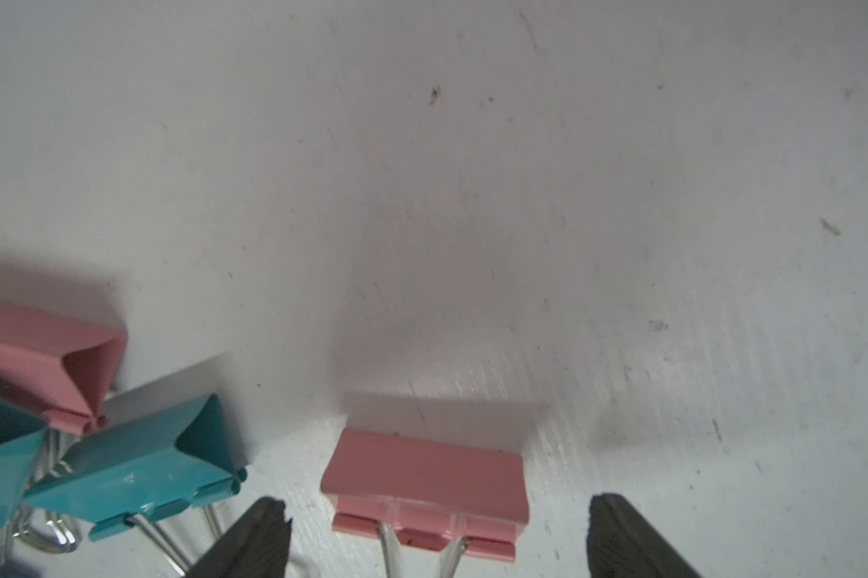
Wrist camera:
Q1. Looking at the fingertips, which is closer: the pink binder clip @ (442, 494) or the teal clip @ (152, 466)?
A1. pink binder clip

